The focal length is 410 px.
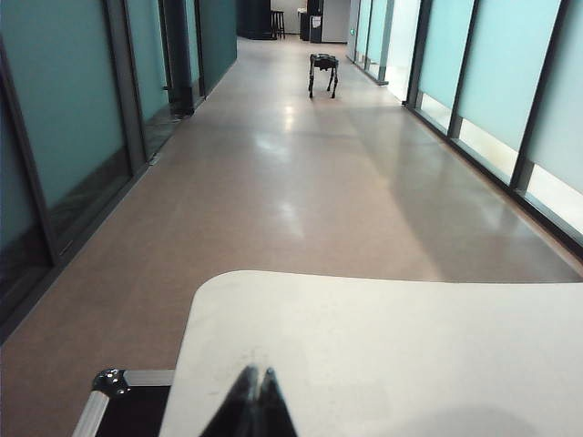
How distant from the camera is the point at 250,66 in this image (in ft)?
19.36

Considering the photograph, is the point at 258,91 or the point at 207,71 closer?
the point at 207,71

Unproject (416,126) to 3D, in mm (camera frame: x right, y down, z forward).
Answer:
(1044, -833, 3682)

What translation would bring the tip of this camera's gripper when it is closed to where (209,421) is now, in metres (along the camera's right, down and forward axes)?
(-0.048, 0.091, 0.170)

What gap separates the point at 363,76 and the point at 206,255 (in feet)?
15.34

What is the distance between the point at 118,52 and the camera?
208.8 centimetres

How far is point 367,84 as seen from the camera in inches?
209.35

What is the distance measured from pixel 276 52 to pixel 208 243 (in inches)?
227.39

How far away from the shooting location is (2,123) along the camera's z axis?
1.25 meters

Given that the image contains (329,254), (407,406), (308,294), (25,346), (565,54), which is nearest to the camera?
(407,406)

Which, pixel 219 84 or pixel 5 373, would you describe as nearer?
pixel 5 373

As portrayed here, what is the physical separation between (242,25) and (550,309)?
25.447 feet

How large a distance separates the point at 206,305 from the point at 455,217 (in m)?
2.00

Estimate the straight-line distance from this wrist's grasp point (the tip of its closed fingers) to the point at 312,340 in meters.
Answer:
0.25

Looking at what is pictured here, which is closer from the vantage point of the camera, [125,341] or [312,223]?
[125,341]

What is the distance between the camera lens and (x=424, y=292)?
0.40 metres

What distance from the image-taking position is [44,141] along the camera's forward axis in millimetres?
1507

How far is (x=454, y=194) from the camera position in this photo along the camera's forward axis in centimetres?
241.1

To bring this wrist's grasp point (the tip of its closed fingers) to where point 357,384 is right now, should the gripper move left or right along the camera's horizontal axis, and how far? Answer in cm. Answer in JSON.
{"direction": "right", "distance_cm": 5.1}

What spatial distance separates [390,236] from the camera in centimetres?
195.3

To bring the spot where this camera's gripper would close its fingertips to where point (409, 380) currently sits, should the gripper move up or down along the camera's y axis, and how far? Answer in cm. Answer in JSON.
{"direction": "down", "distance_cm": 8.0}

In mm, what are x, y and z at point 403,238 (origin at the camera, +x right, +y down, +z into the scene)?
(487, 86, 1940)

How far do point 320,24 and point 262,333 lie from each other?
25.448ft

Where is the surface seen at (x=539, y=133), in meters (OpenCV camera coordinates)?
(1.251, -0.450, 2.163)

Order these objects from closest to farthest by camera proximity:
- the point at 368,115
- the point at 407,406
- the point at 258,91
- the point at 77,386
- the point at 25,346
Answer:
the point at 407,406, the point at 77,386, the point at 25,346, the point at 368,115, the point at 258,91

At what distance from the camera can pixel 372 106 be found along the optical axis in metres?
4.29

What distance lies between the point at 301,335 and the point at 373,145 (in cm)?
296.7
